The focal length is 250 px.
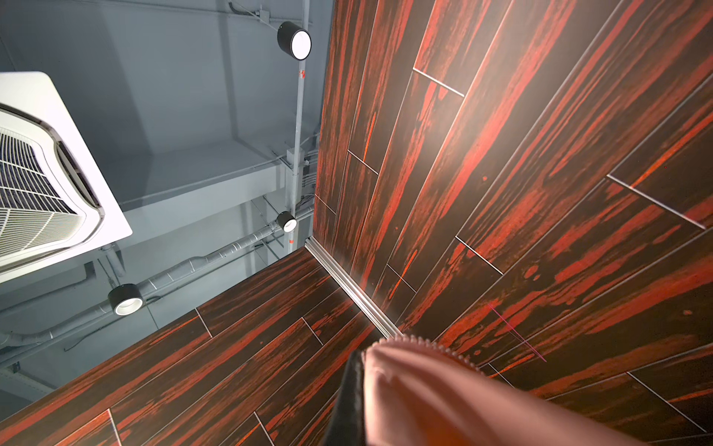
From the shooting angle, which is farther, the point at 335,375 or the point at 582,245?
the point at 335,375

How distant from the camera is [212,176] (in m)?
2.20

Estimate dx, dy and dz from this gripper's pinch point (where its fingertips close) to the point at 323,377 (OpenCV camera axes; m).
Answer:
(-0.114, 0.372, 0.626)

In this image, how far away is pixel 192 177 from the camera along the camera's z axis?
2128mm

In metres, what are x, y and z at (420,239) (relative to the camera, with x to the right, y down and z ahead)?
(0.139, 0.041, 0.607)

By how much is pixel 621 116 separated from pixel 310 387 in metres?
0.82

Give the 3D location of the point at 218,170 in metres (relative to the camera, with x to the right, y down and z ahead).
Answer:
(-1.324, -0.428, 2.274)

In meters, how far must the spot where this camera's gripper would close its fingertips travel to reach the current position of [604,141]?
0.42

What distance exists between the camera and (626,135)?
0.31 meters

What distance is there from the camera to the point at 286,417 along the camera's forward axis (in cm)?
64.1

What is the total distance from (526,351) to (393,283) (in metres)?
0.35

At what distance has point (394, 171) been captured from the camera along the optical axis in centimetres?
57.9

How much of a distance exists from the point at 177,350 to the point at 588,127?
0.97 metres

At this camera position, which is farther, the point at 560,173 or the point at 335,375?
the point at 335,375

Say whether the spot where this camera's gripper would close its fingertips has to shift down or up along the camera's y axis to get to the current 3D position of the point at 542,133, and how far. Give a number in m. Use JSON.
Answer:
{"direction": "up", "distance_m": 0.171}

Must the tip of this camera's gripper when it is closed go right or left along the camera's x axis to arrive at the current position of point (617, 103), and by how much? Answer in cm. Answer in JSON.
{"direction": "right", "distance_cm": 31.4}

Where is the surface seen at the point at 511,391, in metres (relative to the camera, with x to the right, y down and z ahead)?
(0.052, 0.056, 0.087)

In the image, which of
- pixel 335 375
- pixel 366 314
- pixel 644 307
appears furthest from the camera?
pixel 366 314

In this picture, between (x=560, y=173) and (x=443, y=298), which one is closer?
(x=560, y=173)

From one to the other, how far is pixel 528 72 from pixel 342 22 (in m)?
0.38

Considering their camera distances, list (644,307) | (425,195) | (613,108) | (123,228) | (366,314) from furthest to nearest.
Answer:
(123,228) > (366,314) > (425,195) > (644,307) > (613,108)

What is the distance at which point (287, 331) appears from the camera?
77.2cm

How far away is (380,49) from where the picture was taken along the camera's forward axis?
1.602ft

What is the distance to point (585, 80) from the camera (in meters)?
0.32

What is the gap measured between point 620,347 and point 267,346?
783 mm

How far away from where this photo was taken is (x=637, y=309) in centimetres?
37.2

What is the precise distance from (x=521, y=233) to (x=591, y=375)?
11.03 inches
